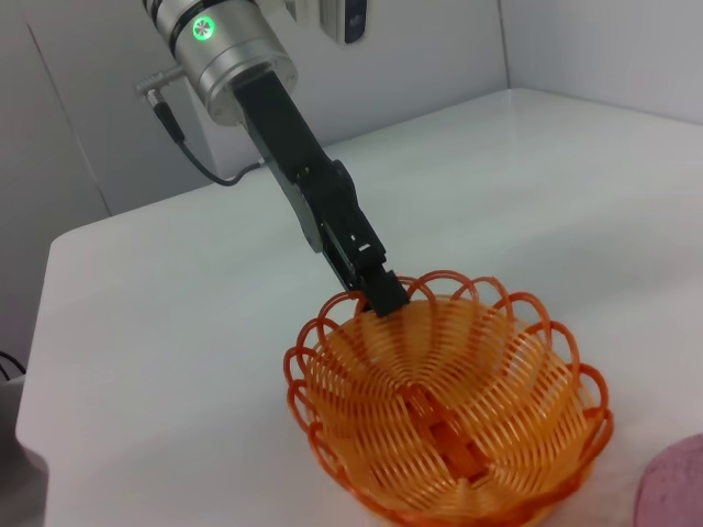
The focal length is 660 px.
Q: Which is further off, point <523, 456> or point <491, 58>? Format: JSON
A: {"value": "point <491, 58>"}
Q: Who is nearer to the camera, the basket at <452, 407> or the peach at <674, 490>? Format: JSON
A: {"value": "peach"}
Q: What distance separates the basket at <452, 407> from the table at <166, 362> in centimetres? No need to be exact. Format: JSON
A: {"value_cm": 21}
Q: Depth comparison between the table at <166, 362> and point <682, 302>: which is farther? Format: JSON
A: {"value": "table at <166, 362>"}
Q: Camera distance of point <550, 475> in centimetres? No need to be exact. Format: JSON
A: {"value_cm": 26}
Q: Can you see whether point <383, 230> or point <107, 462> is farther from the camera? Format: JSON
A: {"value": "point <383, 230>"}
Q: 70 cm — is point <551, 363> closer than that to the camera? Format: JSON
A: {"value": true}
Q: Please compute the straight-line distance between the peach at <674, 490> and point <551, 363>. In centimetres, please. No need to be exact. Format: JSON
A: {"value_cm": 9}
